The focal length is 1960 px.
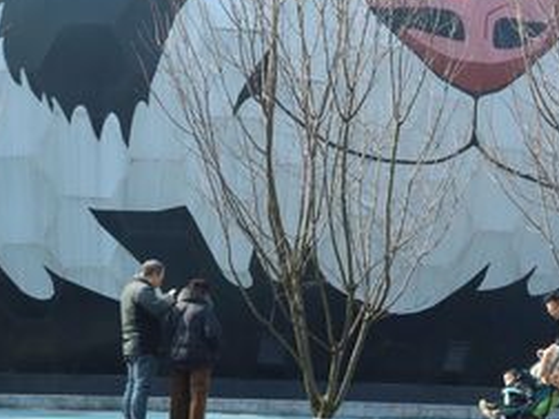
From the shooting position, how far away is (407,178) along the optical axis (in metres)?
19.5

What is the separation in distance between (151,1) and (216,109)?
126cm

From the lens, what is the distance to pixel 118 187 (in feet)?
67.0

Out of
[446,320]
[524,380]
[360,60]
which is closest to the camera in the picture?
[360,60]

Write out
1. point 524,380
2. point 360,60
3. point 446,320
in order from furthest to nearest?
point 446,320 > point 524,380 > point 360,60

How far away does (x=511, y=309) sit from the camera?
70.4 ft

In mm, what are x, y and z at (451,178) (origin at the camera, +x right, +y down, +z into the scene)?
(1626, -294, 18506)

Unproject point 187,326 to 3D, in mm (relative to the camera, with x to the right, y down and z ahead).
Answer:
(-739, 949, 15938)

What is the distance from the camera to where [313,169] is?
14476mm

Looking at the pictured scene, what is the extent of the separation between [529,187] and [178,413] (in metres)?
6.19

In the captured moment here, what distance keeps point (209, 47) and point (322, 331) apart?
357 centimetres

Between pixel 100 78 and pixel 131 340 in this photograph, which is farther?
pixel 100 78

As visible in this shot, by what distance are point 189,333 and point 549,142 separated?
13.7 ft

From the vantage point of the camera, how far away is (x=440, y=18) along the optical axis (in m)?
19.9

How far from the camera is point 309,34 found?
64.4 ft

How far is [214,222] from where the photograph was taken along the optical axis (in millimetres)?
20369

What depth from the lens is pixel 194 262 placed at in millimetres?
20358

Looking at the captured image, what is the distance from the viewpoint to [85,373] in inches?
817

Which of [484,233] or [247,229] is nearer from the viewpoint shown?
[247,229]

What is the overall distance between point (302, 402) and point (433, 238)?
2.26 metres

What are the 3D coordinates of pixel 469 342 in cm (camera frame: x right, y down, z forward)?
(207, 146, 2140)

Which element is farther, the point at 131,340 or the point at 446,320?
the point at 446,320

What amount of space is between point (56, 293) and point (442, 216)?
4.10 meters
